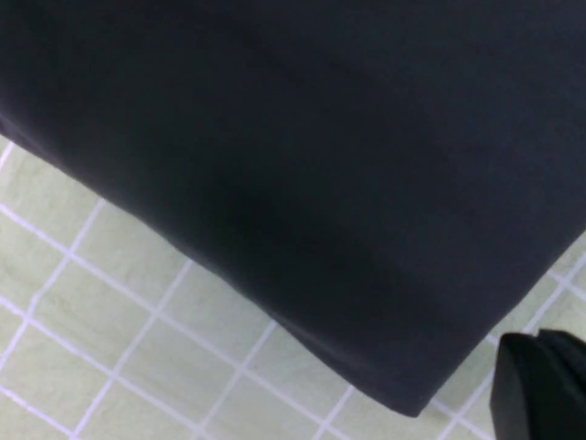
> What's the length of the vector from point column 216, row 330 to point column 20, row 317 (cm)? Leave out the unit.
9.0
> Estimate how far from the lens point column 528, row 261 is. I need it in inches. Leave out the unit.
8.8
